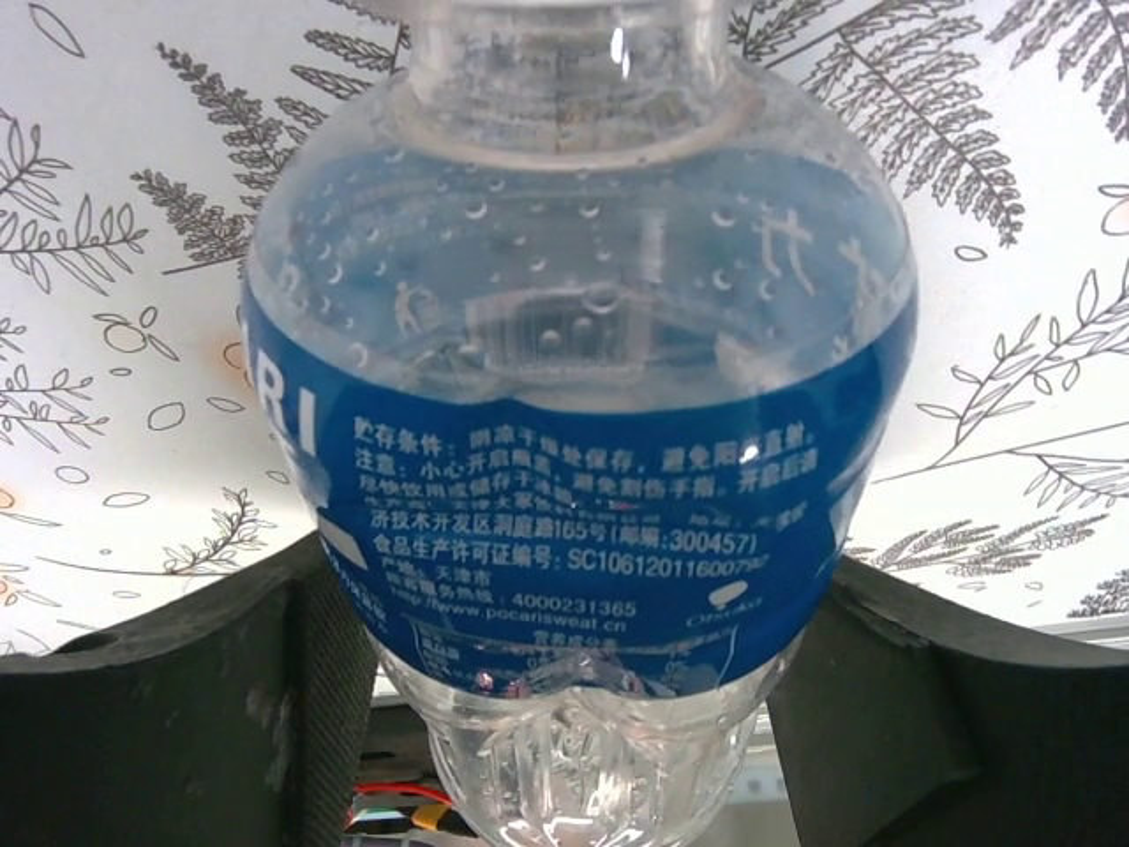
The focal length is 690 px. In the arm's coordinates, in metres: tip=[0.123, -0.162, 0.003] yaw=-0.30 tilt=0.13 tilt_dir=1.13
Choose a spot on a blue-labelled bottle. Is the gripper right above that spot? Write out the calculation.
Blue-labelled bottle: at (583, 286)
Going straight down, the gripper lands at: (563, 507)
Offset right in the image: about 0.002 m
Offset up in the image: about 0.078 m
Image right, in the arm's axes = (cos(yaw), sin(yaw)) = (cos(-0.30), sin(-0.30)) = (0.955, -0.296)
Image up, in the arm's axes = (-sin(yaw), cos(yaw)) = (0.296, 0.955)
Move = offset right * image right + offset up * image up = 0.002 * (0.955, -0.296) + 0.078 * (0.296, 0.955) = (0.025, 0.074) m
Target = tip + move = (0.123, -0.162) + (0.025, 0.074) = (0.148, -0.088) m
Distance to move = sqrt(0.025^2 + 0.074^2) = 0.078 m
Lined up (within 0.02 m)? 0.078 >= 0.02, so no
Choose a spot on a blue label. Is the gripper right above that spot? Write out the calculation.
Blue label: at (507, 537)
Going straight down, the gripper lands at: (563, 507)
Offset right in the image: about -0.005 m
Offset up in the image: about 0.058 m, after correcting for the viewing angle (in raw pixels, the point is below the landing spot)
Image right, in the arm's axes = (cos(yaw), sin(yaw)) = (cos(-0.30), sin(-0.30)) = (0.955, -0.296)
Image up, in the arm's axes = (-sin(yaw), cos(yaw)) = (0.296, 0.955)
Move = offset right * image right + offset up * image up = -0.005 * (0.955, -0.296) + 0.058 * (0.296, 0.955) = (0.012, 0.057) m
Target = tip + move = (0.123, -0.162) + (0.012, 0.057) = (0.135, -0.105) m
Distance to move = sqrt(0.012^2 + 0.057^2) = 0.058 m
Lined up (within 0.02 m)? 0.058 >= 0.02, so no
